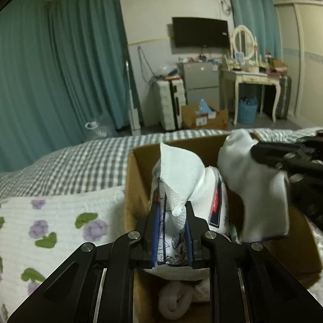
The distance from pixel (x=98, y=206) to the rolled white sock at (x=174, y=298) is 205 mm.
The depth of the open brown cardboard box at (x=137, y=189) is 196 mm.
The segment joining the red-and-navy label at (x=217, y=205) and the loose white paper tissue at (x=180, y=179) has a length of 49 mm.
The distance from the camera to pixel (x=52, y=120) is 1288 mm.
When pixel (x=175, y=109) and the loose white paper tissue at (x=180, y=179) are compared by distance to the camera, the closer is the loose white paper tissue at (x=180, y=179).
